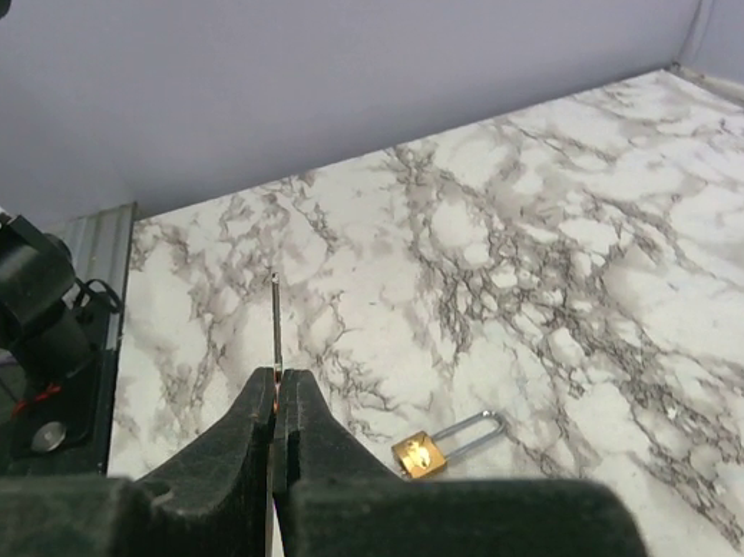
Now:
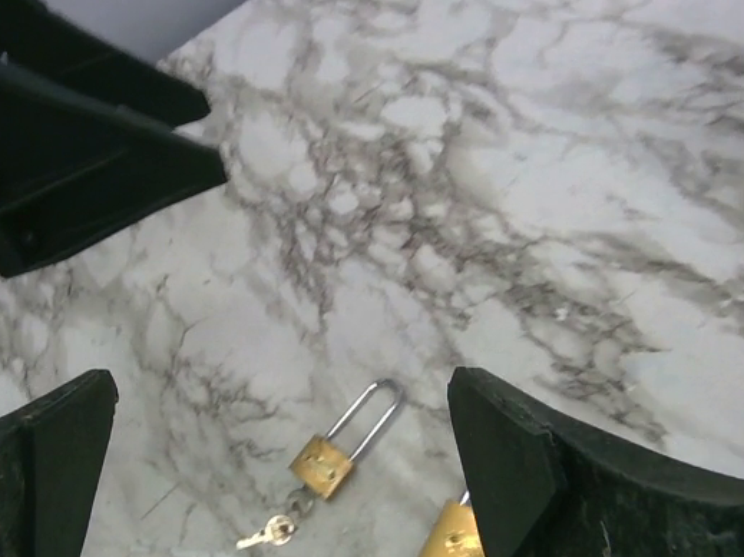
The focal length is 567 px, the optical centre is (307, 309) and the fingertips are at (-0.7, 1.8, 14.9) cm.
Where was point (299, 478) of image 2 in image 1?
[397, 458]
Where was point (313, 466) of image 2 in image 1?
[412, 450]
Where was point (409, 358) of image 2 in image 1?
[520, 405]
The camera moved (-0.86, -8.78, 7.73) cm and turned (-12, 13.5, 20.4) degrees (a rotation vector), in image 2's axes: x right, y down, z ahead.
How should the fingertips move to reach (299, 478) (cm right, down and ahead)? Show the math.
In image 1: (397, 458)
Lens distortion: small
With the camera's turn undone = (397, 458) rotated by (12, -13.5, -20.4) degrees = (288, 321)
Disparity in y = 321 - 478 = -157 px
Pixels from centre = 321 - 309 = 12 px
Depth = (focal length * move down - pixels from centre * move ahead) / disparity = (567 * (-8.78) - 12 * 7.73) / (-157) = (-4978.26 - 92.76) / (-157) = -5071.02 / (-157) = 32.3 cm
Right of the camera = (x - centre x) * depth / focal length = (299 - 307) * 32.3 / 567 = -0.5 cm
Down from the camera = (y - centre y) * depth / focal length = (478 - 309) * 32.3 / 567 = 9.6 cm
Offset = (right, down, depth) - fingertips = (-0.5, 9.6, 32.3) - (-0.7, 1.8, 14.9) = (0.2, 7.8, 17.4) cm
If I closed now, would that point be between the fingertips? no
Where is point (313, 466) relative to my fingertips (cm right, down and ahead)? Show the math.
In image 1: (412, 450)
Lens distortion: small
With the camera's turn undone = (412, 450) rotated by (12, -13.5, -20.4) degrees = (299, 309)
Disparity in y = 309 - 466 = -157 px
Pixels from centre = 309 - 309 = 0 px
Depth = (focal length * move down - pixels from centre * move ahead) / disparity = (567 * (-8.78) - 0 * 7.73) / (-157) = (-4978.26 - 0) / (-157) = -4978.26 / (-157) = 31.7 cm
Right of the camera = (x - centre x) * depth / focal length = (313 - 307) * 31.7 / 567 = 0.3 cm
Down from the camera = (y - centre y) * depth / focal length = (466 - 309) * 31.7 / 567 = 8.8 cm
Offset = (right, down, depth) - fingertips = (0.3, 8.8, 31.7) - (-0.7, 1.8, 14.9) = (1.0, 7.0, 16.8) cm
If I closed now, would that point be between the fingertips? no
